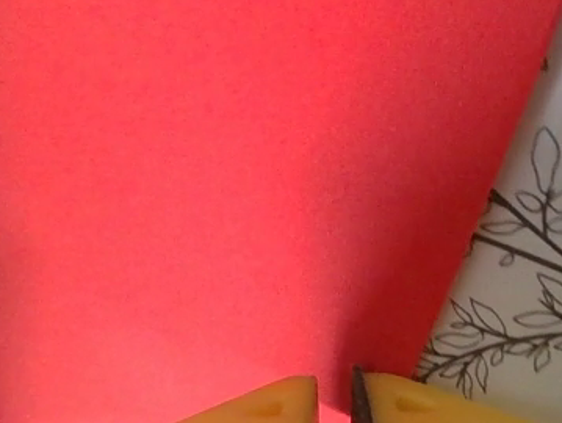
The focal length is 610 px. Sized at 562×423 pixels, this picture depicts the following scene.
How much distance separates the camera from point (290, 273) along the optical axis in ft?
0.31

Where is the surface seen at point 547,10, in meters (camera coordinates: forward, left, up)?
(0.065, -0.030, 0.023)

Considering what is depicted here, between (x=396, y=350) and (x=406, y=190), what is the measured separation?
25 millimetres

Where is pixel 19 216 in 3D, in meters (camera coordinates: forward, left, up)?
(0.123, 0.050, -0.001)

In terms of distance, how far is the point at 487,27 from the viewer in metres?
0.07

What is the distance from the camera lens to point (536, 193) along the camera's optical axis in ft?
0.24

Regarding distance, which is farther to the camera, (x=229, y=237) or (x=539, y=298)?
(x=229, y=237)

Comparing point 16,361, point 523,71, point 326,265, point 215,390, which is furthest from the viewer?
point 16,361

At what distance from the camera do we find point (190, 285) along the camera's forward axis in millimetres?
107

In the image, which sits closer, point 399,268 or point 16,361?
point 399,268

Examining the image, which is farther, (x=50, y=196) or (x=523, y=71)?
(x=50, y=196)

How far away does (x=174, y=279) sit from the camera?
0.357ft

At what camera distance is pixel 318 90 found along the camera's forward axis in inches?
3.28

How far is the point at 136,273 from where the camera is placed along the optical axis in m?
0.11

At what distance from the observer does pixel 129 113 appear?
0.10m

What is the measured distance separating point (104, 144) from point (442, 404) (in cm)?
7.0

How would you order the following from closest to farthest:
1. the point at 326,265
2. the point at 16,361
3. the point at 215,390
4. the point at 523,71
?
1. the point at 523,71
2. the point at 326,265
3. the point at 215,390
4. the point at 16,361

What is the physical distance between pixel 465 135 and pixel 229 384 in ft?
0.20

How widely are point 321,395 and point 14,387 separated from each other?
0.241 feet

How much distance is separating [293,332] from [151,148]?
0.04 m

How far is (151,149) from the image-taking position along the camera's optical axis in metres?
0.10

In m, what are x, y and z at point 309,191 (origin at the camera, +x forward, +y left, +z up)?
(0.089, -0.004, 0.003)
